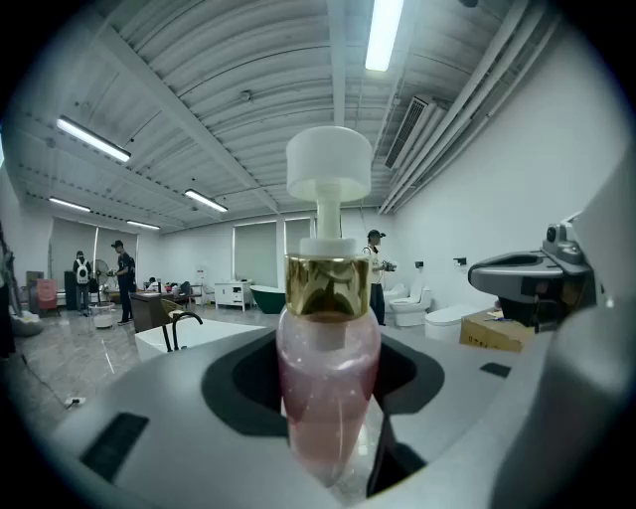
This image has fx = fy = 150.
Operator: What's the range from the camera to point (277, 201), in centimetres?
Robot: 377.0 centimetres
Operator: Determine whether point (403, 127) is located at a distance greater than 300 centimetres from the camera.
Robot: No
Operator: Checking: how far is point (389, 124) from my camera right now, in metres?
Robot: 1.507 metres
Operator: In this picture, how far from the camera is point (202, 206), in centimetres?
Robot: 323.1 centimetres
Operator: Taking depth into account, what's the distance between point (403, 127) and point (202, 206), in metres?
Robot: 4.512 metres
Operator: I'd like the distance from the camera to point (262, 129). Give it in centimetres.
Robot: 155.2 centimetres
